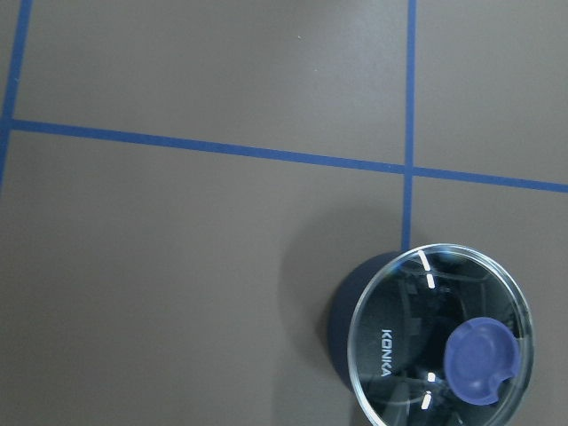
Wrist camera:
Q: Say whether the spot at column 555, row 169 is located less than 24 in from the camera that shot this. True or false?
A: True.
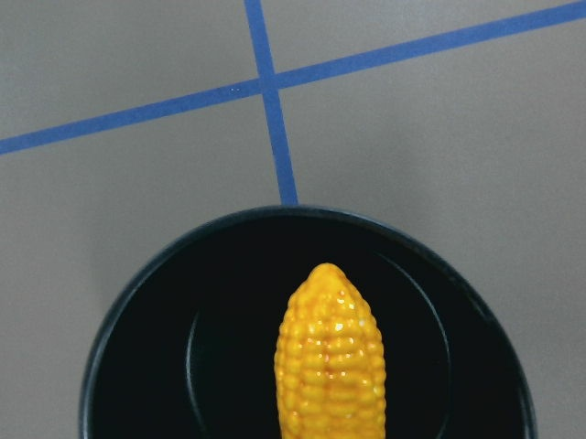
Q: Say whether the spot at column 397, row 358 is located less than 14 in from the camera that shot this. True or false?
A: True.
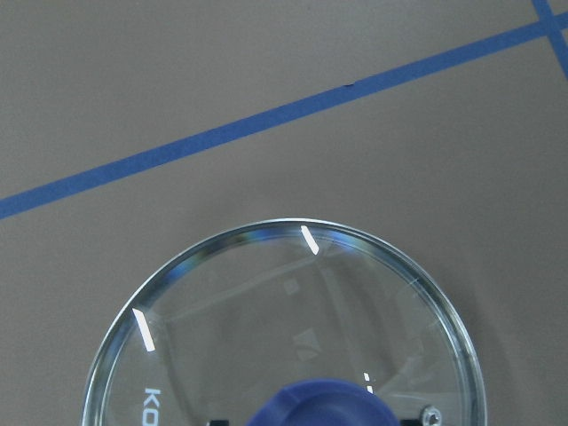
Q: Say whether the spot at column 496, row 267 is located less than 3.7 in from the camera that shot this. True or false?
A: False.
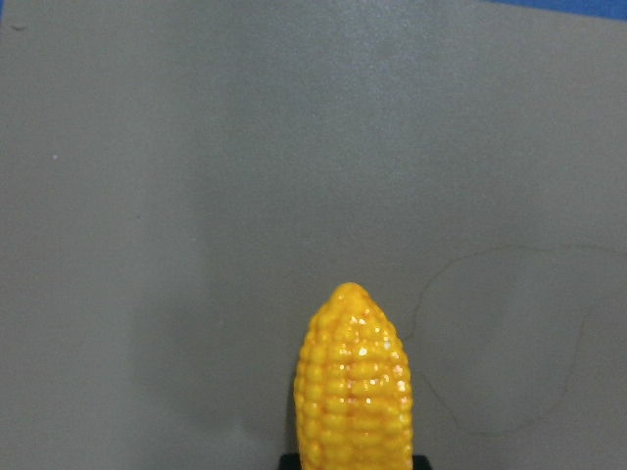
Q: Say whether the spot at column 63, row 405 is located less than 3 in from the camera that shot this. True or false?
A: False.
